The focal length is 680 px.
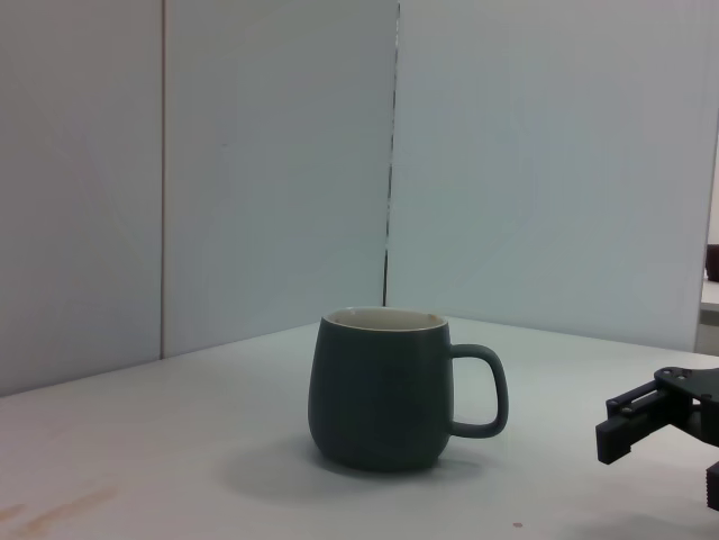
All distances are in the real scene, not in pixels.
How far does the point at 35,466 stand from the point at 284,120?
449mm

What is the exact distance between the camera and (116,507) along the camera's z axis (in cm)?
36.0

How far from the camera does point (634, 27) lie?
0.752 meters

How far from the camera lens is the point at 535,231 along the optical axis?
844 millimetres

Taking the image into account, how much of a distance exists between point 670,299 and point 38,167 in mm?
656

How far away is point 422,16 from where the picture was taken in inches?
34.52

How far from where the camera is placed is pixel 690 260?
76.0cm

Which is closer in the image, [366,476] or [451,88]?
[366,476]

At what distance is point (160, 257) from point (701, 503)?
468 millimetres

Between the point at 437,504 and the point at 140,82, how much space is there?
420 mm

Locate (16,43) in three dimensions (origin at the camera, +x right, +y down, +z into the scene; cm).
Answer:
(-23.9, -16.4, 49.2)

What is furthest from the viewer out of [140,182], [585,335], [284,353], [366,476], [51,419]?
[585,335]

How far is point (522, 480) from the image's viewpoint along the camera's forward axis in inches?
16.07

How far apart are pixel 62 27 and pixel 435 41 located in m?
0.493

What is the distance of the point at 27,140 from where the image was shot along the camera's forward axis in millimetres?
511

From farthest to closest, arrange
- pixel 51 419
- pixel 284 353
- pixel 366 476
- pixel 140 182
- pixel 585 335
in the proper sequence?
1. pixel 585 335
2. pixel 284 353
3. pixel 140 182
4. pixel 51 419
5. pixel 366 476

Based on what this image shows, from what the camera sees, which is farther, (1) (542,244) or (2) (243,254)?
(1) (542,244)

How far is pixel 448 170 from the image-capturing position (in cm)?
89.2

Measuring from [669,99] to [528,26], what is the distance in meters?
0.181

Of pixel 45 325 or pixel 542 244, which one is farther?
pixel 542 244

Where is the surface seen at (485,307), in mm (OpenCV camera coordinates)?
(175, 46, 897)

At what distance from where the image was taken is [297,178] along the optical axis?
2.536ft

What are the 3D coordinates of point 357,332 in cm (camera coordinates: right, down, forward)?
(0.3, 3.5, 40.6)
